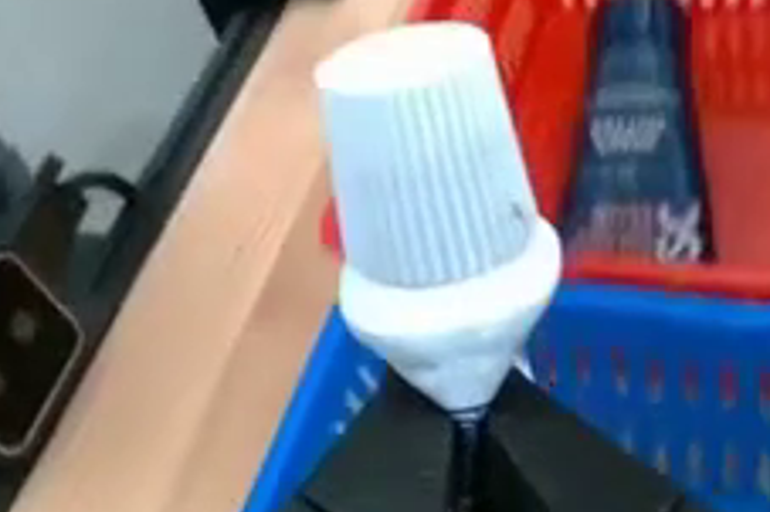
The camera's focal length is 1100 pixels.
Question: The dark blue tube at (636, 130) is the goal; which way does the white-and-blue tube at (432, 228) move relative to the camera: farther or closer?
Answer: Farther

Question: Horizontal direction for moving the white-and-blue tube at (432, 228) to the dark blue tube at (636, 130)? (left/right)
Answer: Right

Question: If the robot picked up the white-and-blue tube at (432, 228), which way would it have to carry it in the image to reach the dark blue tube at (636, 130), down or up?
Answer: Up

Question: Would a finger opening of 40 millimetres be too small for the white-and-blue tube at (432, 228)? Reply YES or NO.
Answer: NO

